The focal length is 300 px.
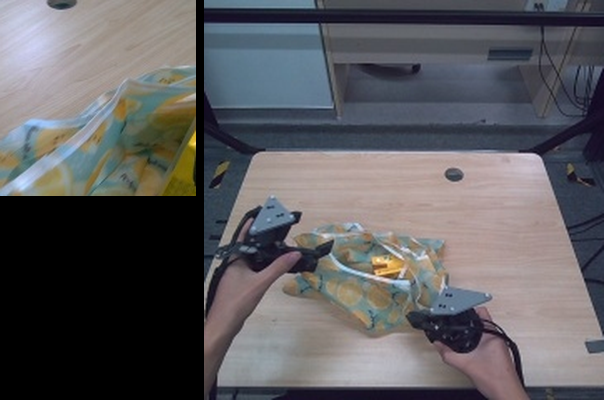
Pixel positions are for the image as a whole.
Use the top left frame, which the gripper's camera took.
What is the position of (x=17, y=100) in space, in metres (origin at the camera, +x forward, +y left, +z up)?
(0.350, 0.095, -0.002)

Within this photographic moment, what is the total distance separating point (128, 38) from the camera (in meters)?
0.448

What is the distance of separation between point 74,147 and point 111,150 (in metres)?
0.043

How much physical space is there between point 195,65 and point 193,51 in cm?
2.8

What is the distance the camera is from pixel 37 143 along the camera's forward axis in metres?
0.246

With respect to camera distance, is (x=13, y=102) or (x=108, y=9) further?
(x=108, y=9)

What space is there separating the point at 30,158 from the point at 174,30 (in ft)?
1.031

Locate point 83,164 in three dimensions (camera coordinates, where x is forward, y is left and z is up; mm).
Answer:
(219, 11, -48)

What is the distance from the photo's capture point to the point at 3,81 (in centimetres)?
36.9

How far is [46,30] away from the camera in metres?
0.450

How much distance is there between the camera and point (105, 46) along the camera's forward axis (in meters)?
0.431

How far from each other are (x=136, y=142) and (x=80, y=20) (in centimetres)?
25.6

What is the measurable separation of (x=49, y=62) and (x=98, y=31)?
97 mm

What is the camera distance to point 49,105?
1.138 feet

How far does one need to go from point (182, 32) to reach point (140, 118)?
0.246 m

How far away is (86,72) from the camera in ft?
1.287

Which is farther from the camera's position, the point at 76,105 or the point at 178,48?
the point at 178,48

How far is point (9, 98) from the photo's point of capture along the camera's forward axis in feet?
1.147

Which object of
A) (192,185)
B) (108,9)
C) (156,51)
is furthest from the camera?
(108,9)

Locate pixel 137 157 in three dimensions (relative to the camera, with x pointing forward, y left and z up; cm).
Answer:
(29.7, -3.6, -5.6)

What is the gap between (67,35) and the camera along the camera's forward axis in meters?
0.443

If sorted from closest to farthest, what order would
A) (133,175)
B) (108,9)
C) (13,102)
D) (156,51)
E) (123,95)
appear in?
1. (123,95)
2. (133,175)
3. (13,102)
4. (156,51)
5. (108,9)

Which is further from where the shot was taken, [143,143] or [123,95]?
[143,143]
